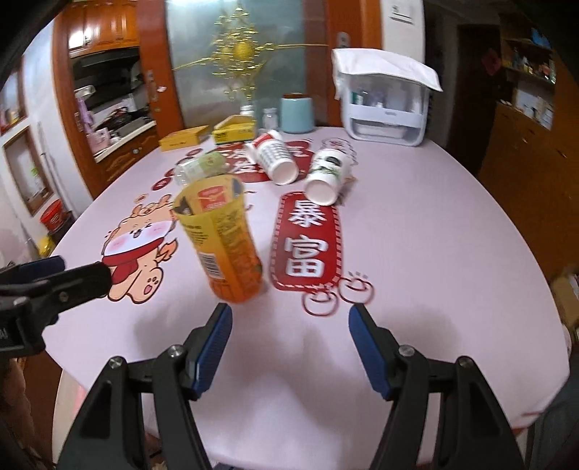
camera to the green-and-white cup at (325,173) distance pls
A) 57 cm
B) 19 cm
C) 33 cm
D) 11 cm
C) 33 cm
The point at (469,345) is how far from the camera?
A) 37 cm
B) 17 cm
B) 17 cm
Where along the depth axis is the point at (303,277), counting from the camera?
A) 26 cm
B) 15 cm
A) 26 cm
